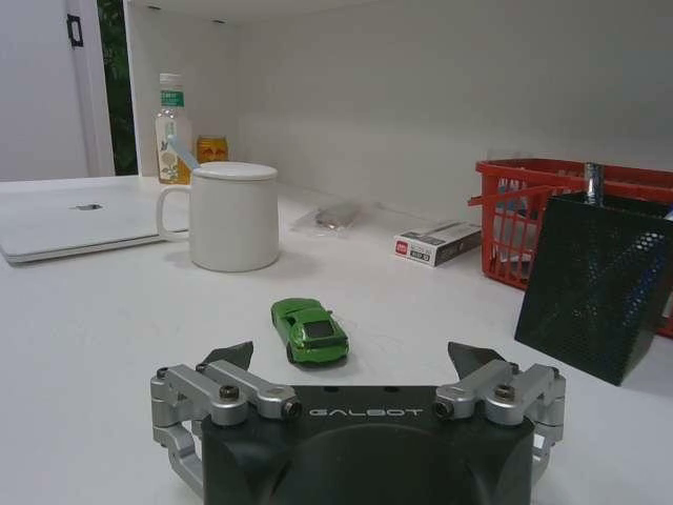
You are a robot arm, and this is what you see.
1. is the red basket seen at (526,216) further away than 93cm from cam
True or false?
false
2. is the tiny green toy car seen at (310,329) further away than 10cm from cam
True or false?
true
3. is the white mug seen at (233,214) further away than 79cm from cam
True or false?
false
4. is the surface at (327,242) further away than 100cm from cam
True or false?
false
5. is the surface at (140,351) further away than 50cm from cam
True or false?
false
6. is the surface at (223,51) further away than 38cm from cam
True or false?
true
